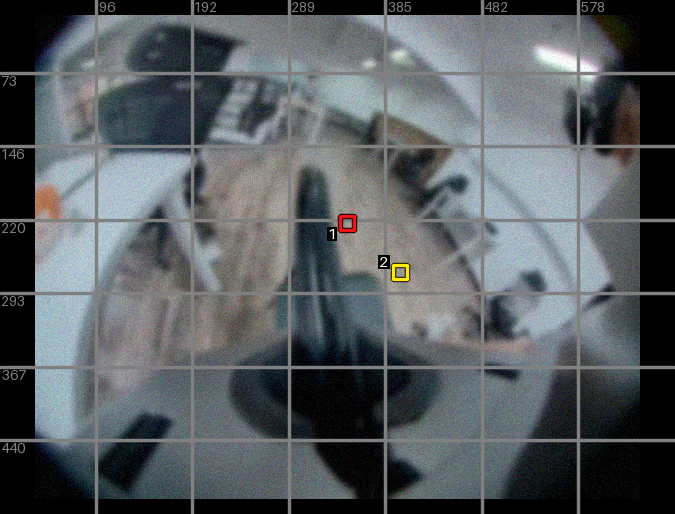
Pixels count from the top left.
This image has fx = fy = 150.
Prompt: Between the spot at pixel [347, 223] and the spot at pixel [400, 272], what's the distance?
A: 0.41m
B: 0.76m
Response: B

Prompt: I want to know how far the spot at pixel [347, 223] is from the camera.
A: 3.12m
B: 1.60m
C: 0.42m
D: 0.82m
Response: B

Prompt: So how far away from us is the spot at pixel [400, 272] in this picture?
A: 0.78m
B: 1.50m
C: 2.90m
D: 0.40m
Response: B

